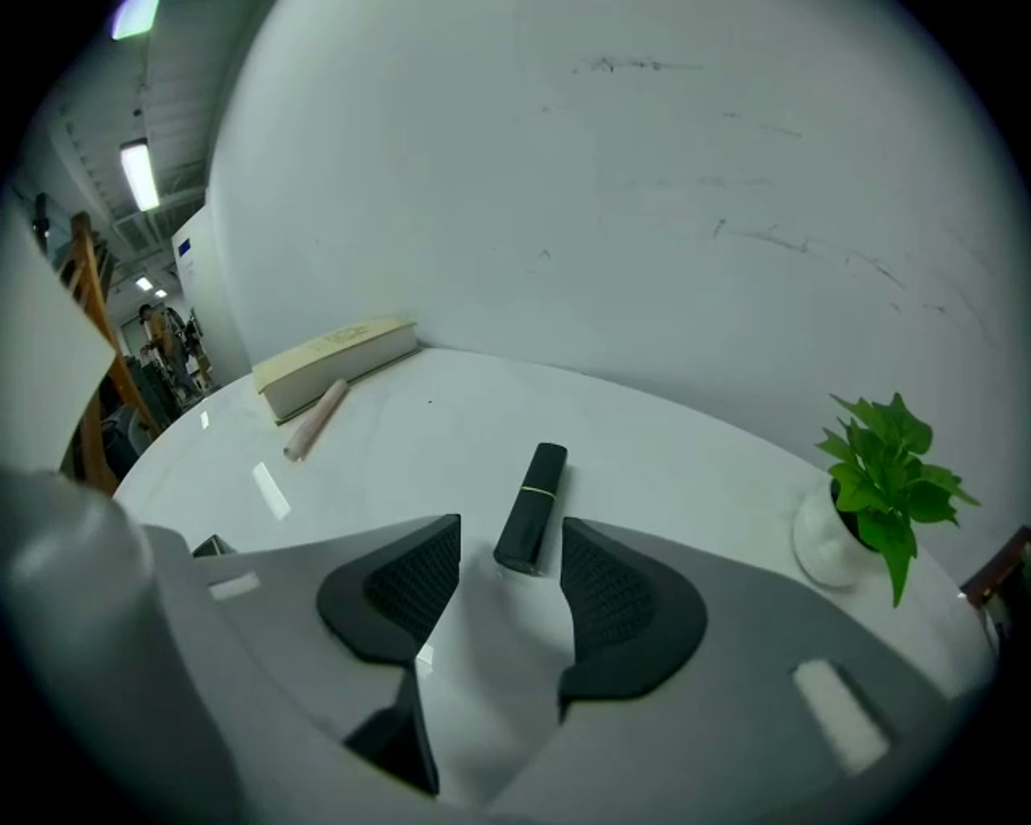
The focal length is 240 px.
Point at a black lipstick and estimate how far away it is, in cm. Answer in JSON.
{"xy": [530, 508], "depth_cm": 11.7}
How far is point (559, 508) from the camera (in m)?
0.137
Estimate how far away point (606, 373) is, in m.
0.258
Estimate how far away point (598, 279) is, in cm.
21.4
